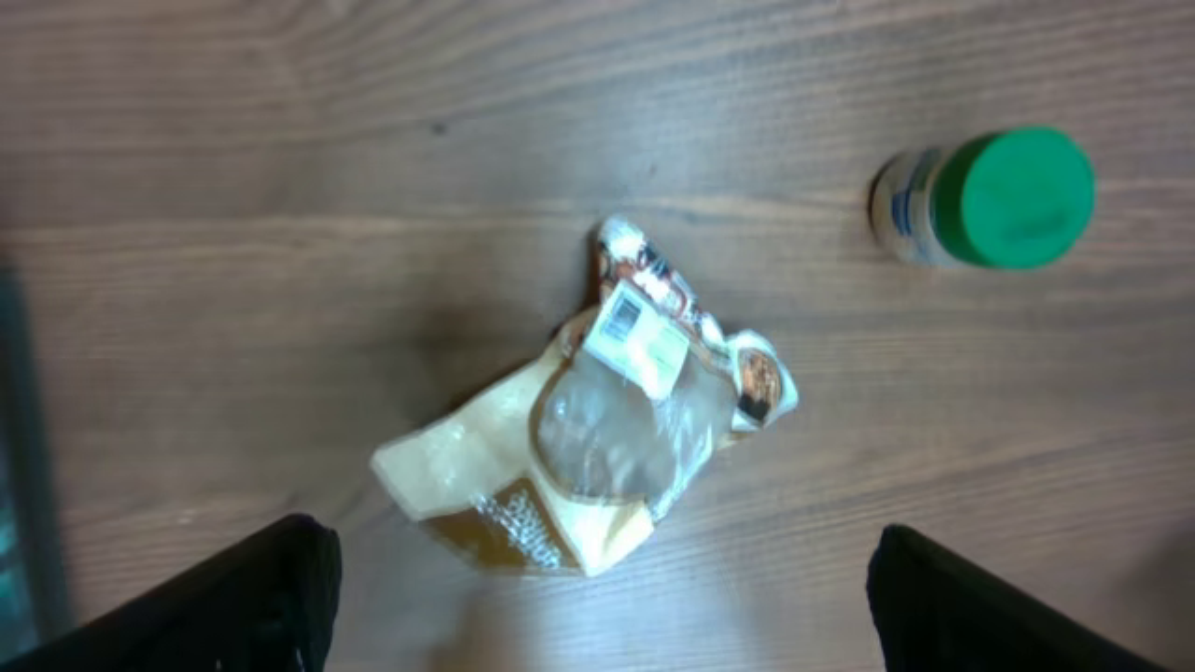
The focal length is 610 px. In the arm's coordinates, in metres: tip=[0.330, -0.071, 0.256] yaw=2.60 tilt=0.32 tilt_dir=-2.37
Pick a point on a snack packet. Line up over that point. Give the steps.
Snack packet: pixel (542, 478)
Going straight down, the gripper lands at: (560, 333)
Error right in the picture ≈ -0.010 m
Error up in the picture ≈ -0.073 m
Picture right, in the arm's axes = (cos(yaw), sin(yaw)) = (cos(2.60), sin(2.60)) = (-0.857, 0.516)
Picture up, in the arm's axes = (-sin(yaw), cos(yaw)) = (-0.516, -0.857)
Move = error right × picture right + error up × picture up = -0.010 × (-0.857, 0.516) + (-0.073) × (-0.516, -0.857) = (0.046, 0.057) m
New position = tip + move = (0.330, -0.071) + (0.046, 0.057) = (0.376, -0.014) m
Distance to move = √(0.046² + 0.057²) = 0.073 m
Lined up before the move (within 0.02 m)? 0.073 ≥ 0.02, so no
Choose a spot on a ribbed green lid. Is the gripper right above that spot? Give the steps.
Ribbed green lid: pixel (1014, 187)
Going straight down, the gripper lands at: (560, 333)
Error right in the picture ≈ 0.208 m
Error up in the picture ≈ 0.077 m
Picture right, in the arm's axes = (cos(yaw), sin(yaw)) = (cos(2.60), sin(2.60)) = (-0.857, 0.516)
Picture up, in the arm's axes = (-sin(yaw), cos(yaw)) = (-0.516, -0.857)
Move = error right × picture right + error up × picture up = 0.208 × (-0.857, 0.516) + 0.077 × (-0.516, -0.857) = (-0.218, 0.041) m
New position = tip + move = (0.330, -0.071) + (-0.218, 0.041) = (0.112, -0.030) m
Distance to move = √((-0.218)² + 0.041²) = 0.222 m
Lined up (within 0.02 m)? 0.222 ≥ 0.02, so no
